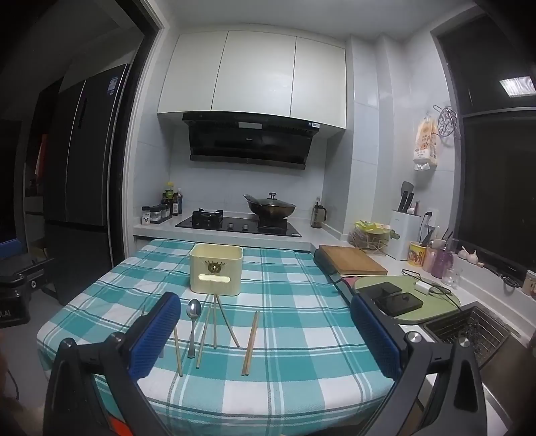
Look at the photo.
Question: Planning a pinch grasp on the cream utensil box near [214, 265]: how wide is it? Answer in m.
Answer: 0.154

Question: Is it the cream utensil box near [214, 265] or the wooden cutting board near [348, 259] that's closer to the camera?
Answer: cream utensil box

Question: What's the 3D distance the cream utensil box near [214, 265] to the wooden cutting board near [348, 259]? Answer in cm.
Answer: 53.9

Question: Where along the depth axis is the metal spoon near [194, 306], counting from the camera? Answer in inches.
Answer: 19.4

